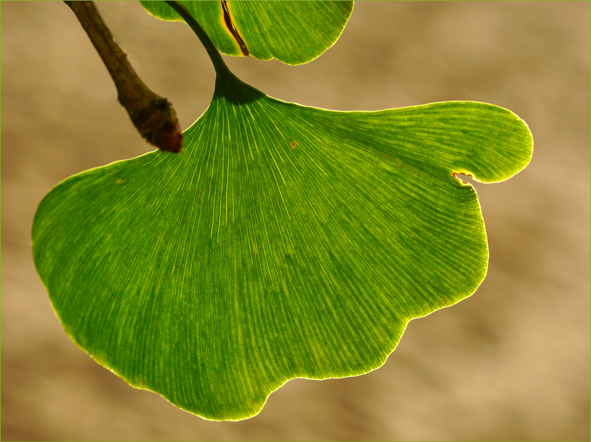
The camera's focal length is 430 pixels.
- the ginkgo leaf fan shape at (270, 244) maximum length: 72mm
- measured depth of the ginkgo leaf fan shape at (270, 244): 64mm
